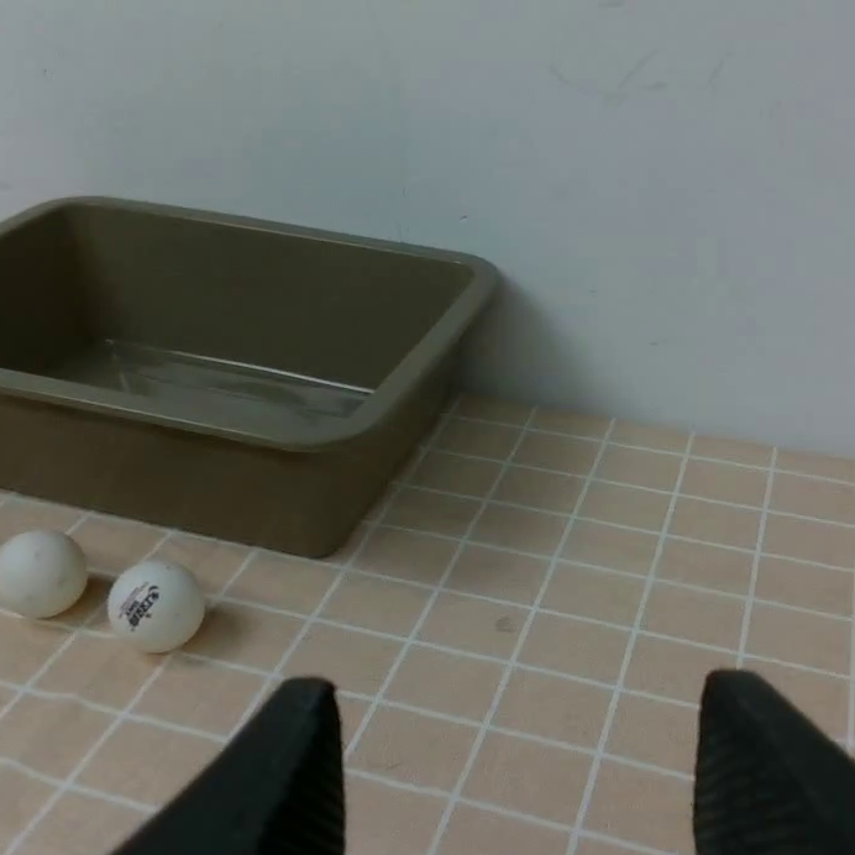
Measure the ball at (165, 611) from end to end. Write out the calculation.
Actual size ~ 4.0 cm
Endpoints: (119, 578), (194, 632)
Apparent size = sqrt((194 - 119)**2 + (632 - 578)**2) = 92 px
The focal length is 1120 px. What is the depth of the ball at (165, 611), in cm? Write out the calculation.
Distance = focal length * actual size / apparent size = 1120 * 4.0 / 92 = 48.7 cm
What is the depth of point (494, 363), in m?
0.699
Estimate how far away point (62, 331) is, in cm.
70.4
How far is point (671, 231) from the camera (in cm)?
62.0
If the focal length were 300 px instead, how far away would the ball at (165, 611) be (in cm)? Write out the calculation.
Distance = focal length * actual size / apparent size = 300 * 4.0 / 92 = 13.0 cm
